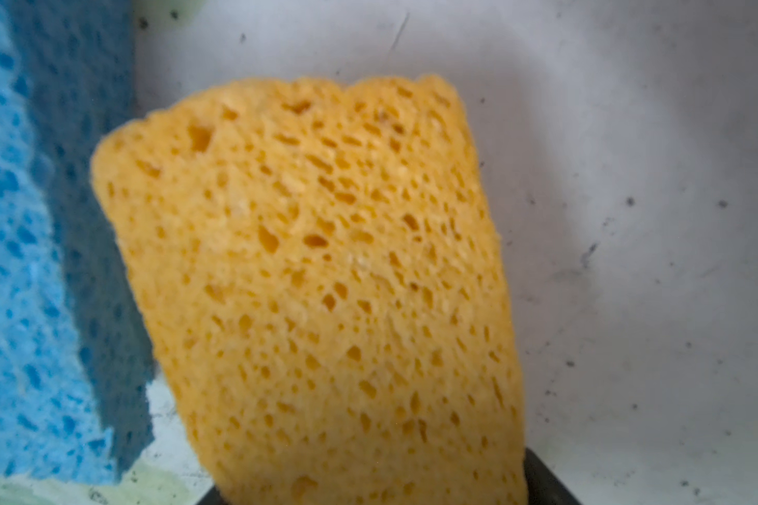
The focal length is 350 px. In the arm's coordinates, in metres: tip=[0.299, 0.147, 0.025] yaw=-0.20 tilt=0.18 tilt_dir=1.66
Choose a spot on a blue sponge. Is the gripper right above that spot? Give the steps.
Blue sponge: at (24, 345)
Where the gripper would land: (385, 428)
Gap right in the image ≈ -0.070 m
Gap up in the image ≈ 0.042 m
Image right, in the arm's axes = (cos(yaw), sin(yaw)) = (cos(-0.20), sin(-0.20)) = (0.980, -0.199)
Image up, in the arm's axes = (-sin(yaw), cos(yaw)) = (0.199, 0.980)
Move = gap right × image right + gap up × image up = -0.070 × (0.980, -0.199) + 0.042 × (0.199, 0.980) = (-0.060, 0.055) m
Target = tip + move = (0.299, 0.147) + (-0.060, 0.055) = (0.239, 0.202) m
Length of the move = √((-0.060)² + 0.055²) = 0.081 m
Lined up (within 0.02 m)? 0.081 ≥ 0.02, so no
